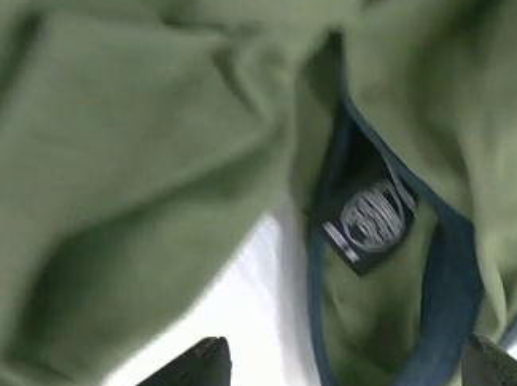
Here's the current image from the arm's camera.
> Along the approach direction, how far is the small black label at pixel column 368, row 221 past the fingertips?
77 millimetres.
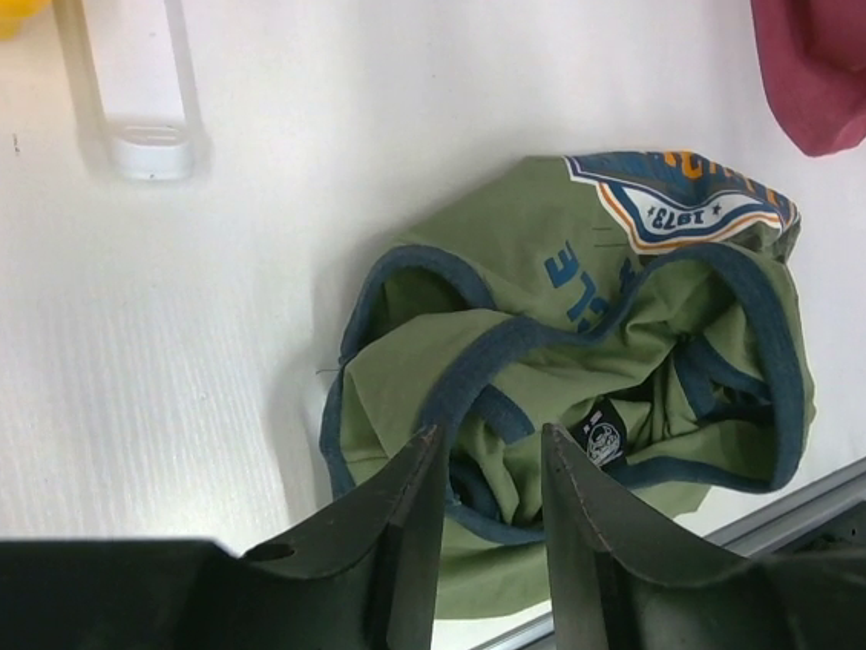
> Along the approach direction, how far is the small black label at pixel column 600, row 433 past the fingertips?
83 millimetres.
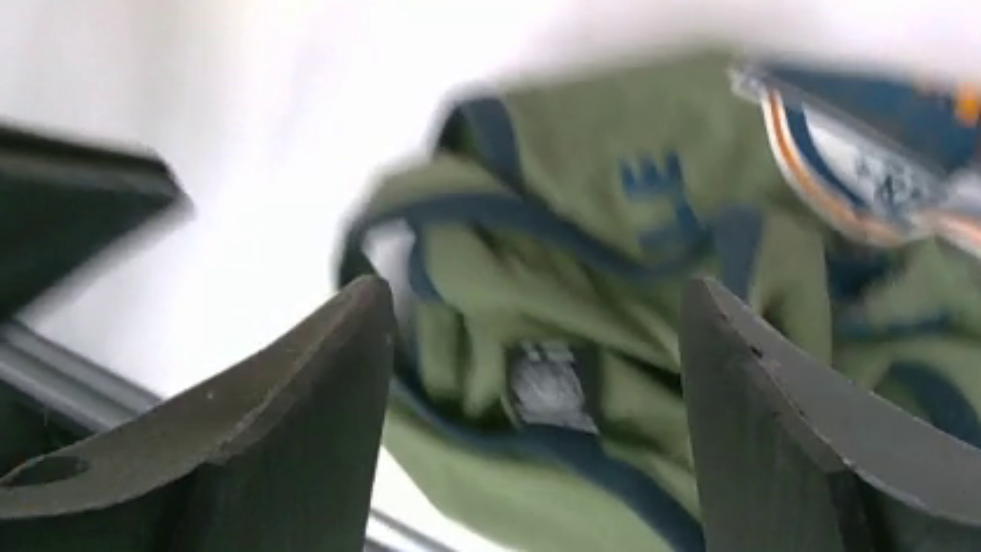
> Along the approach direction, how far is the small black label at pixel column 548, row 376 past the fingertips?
92 millimetres.
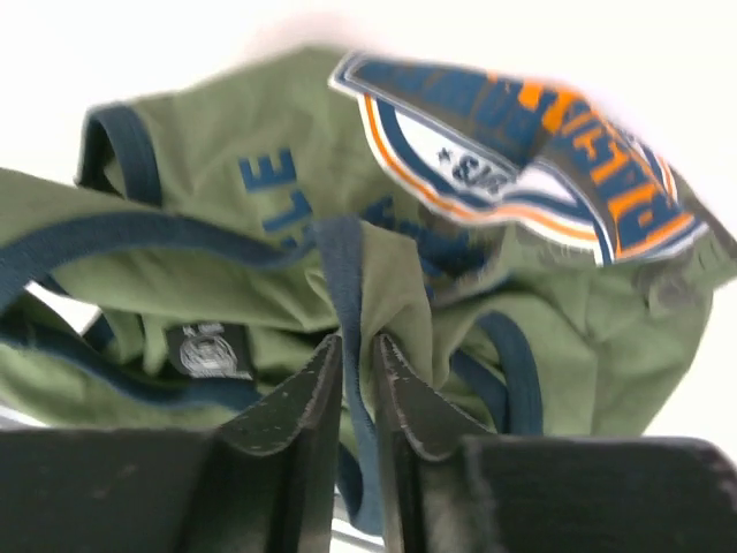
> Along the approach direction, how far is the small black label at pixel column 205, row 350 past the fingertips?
39 millimetres.
